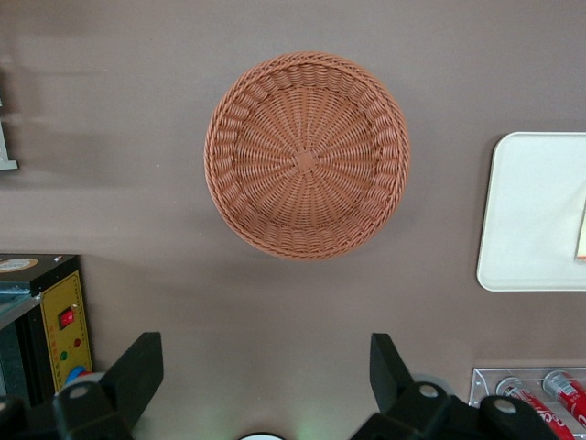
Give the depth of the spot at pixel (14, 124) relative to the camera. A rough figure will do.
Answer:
The spot at pixel (14, 124) sits about 54 cm away.
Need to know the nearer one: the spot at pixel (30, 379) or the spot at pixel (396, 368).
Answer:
The spot at pixel (396, 368).
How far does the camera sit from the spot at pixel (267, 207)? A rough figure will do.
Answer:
That's 56 cm.
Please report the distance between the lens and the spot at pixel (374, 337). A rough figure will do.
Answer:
Approximately 14 cm.
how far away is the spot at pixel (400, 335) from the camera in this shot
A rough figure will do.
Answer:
Looks like 63 cm.
